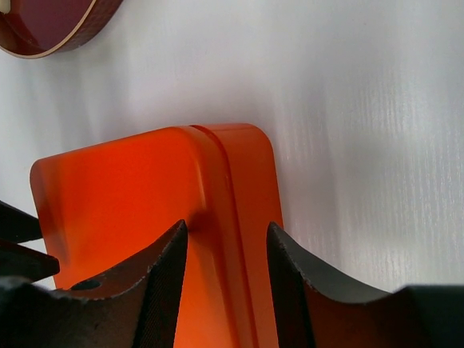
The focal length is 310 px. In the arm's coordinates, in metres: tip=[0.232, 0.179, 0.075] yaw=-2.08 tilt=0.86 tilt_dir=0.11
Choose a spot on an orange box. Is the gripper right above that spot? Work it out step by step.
Orange box: at (107, 198)
Spot straight below the gripper: (226, 229)
Gap right in the picture ≈ -0.079 m
Gap up in the picture ≈ 0.006 m
Picture right, in the arm's axes = (cos(yaw), sin(yaw)) = (cos(-2.08), sin(-2.08)) = (-0.487, -0.873)
Picture up, in the arm's axes = (-sin(yaw), cos(yaw)) = (0.873, -0.487)
Move = gap right · picture right + gap up · picture up = -0.079 · (-0.487, -0.873) + 0.006 · (0.873, -0.487) = (0.044, 0.066) m
New position = tip + move = (0.232, 0.179) + (0.044, 0.066) = (0.276, 0.245) m
Length of the move = √(0.044² + 0.066²) = 0.079 m
Lined up (within 0.02 m)? 0.079 ≥ 0.02, so no
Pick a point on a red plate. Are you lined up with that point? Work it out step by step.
Red plate: at (37, 28)
Spot straight below the gripper: (226, 229)
Gap right in the picture ≈ -0.257 m
Gap up in the picture ≈ 0.140 m
Picture right, in the arm's axes = (cos(yaw), sin(yaw)) = (cos(-2.08), sin(-2.08)) = (-0.487, -0.873)
Picture up, in the arm's axes = (-sin(yaw), cos(yaw)) = (0.873, -0.487)
Move = gap right · picture right + gap up · picture up = -0.257 · (-0.487, -0.873) + 0.140 · (0.873, -0.487) = (0.247, 0.156) m
New position = tip + move = (0.232, 0.179) + (0.247, 0.156) = (0.479, 0.335) m
Length of the move = √(0.247² + 0.156²) = 0.292 m
Lined up (within 0.02 m)? 0.292 ≥ 0.02, so no
